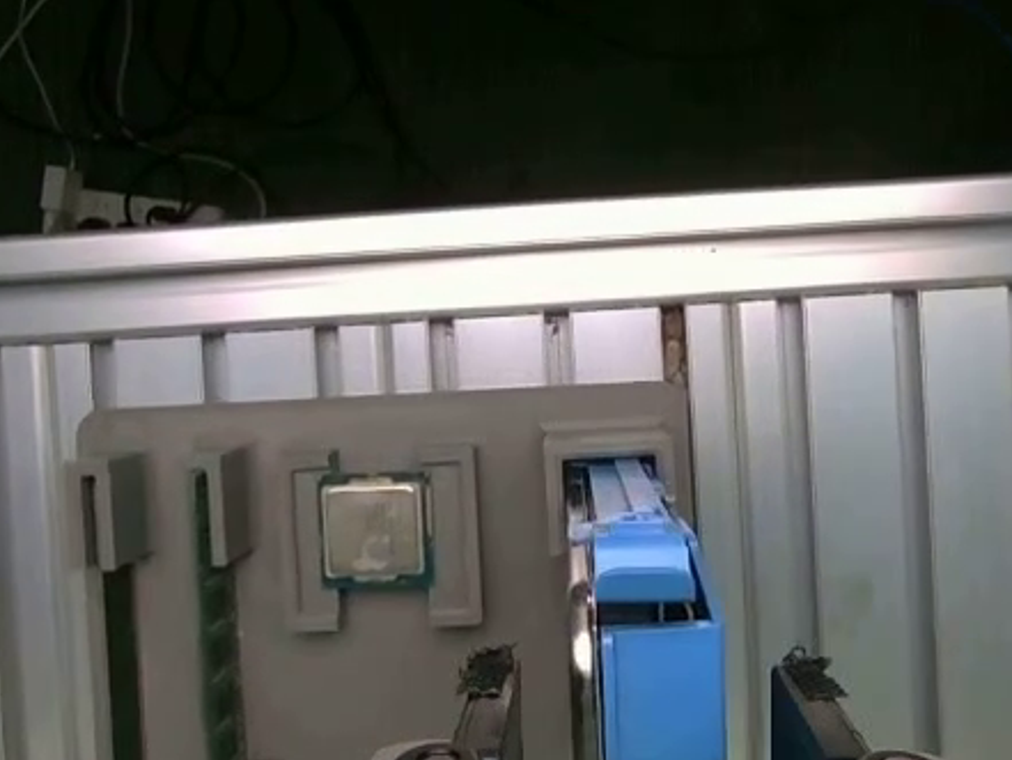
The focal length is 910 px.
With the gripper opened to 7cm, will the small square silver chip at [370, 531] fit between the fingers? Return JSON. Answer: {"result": true}
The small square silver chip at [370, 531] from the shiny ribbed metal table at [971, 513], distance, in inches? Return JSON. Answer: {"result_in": 8.0}
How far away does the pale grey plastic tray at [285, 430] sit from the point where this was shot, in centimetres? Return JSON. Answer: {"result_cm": 30.2}
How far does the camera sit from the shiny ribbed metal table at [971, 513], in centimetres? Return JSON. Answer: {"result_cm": 30.8}
